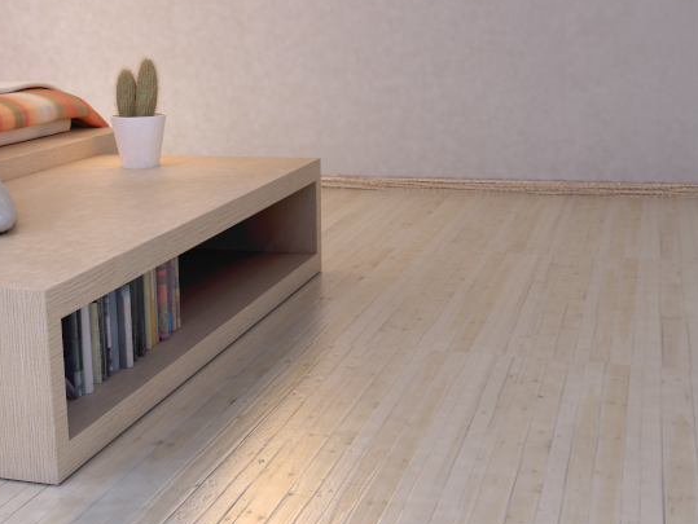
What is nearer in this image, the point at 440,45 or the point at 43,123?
the point at 43,123

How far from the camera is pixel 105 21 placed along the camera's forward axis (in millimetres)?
4593

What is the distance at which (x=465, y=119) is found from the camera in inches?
170

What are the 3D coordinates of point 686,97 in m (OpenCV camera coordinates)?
(1.16, -0.57, 4.13)

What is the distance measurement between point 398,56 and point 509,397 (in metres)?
2.46

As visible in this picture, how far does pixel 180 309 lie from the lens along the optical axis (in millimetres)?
2491

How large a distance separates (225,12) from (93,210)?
2.34 metres

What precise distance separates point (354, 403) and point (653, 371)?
598 millimetres

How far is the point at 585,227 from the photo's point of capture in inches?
145

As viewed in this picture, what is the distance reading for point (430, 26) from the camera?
4.29m

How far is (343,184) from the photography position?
14.7ft

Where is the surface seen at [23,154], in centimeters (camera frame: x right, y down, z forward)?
(-80, -27, 278)

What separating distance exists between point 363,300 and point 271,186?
0.37 metres

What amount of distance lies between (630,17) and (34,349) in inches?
119

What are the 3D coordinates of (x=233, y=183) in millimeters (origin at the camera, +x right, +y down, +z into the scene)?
(-265, -181, 2628)

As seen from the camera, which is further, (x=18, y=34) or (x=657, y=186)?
(x=18, y=34)

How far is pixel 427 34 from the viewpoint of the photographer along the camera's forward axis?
14.1ft

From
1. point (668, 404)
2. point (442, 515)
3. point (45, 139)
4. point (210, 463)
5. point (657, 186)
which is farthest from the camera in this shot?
point (657, 186)

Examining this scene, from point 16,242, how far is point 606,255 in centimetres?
183

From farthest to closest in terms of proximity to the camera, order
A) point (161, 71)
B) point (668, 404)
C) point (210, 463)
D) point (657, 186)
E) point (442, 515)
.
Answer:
point (161, 71)
point (657, 186)
point (668, 404)
point (210, 463)
point (442, 515)

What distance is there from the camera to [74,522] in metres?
1.58

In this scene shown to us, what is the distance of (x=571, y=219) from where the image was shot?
3.81 metres
